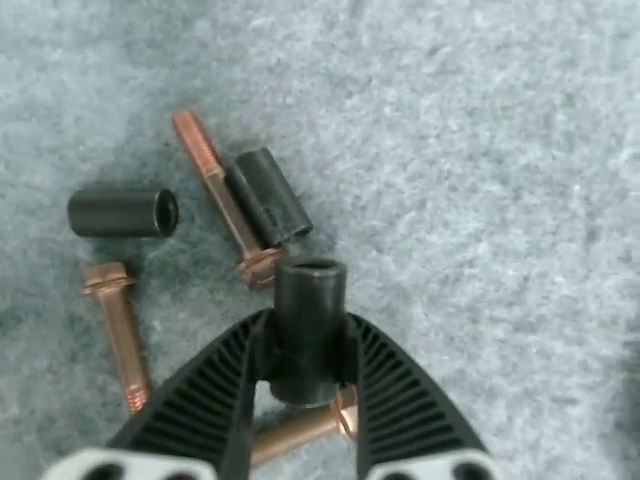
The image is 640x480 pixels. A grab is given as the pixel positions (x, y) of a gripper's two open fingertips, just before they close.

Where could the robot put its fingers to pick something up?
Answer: [[42, 233], [221, 204]]

